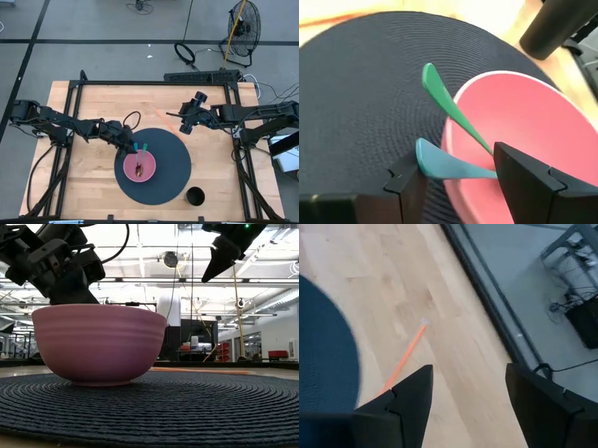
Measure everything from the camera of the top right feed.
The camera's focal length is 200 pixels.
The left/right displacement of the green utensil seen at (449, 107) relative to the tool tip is 0.2 inches left.
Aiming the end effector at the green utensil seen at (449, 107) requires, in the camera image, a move up.
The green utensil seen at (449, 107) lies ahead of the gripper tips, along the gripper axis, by 0.9 inches.
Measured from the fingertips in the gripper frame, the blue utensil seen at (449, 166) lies 0.2 inches left, 0.1 inches down and 0.4 inches back.
